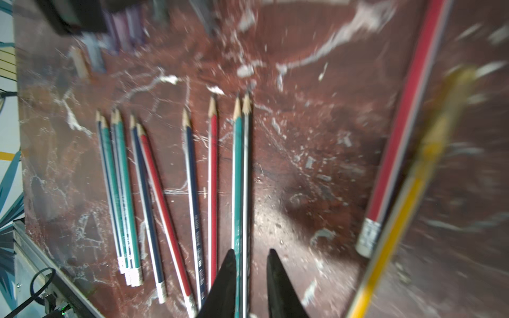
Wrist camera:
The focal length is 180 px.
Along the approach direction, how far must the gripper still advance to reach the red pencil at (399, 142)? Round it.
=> 2 cm
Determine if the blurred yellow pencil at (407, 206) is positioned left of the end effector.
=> no
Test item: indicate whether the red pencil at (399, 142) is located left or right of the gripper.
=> right
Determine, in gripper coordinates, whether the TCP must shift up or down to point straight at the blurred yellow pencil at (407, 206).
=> up
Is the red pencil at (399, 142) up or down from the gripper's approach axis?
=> up
